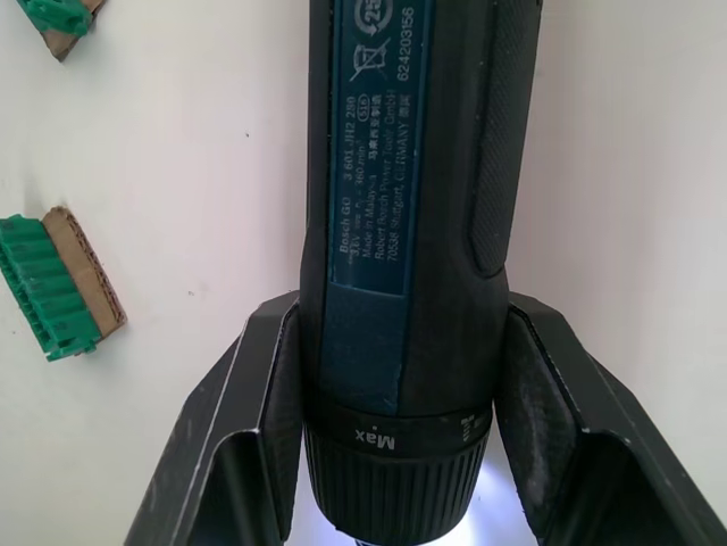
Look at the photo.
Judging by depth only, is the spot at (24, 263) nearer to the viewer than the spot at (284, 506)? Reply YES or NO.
NO
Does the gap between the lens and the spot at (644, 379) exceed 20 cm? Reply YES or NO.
NO
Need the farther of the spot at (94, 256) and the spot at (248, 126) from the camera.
The spot at (94, 256) is farther.
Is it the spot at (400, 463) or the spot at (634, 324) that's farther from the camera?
It's the spot at (634, 324).
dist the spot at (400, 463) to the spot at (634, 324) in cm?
Close to 6.3 cm.
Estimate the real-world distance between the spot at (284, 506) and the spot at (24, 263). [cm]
~12.1 cm
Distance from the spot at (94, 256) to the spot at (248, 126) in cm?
Somewhere around 7.3 cm.
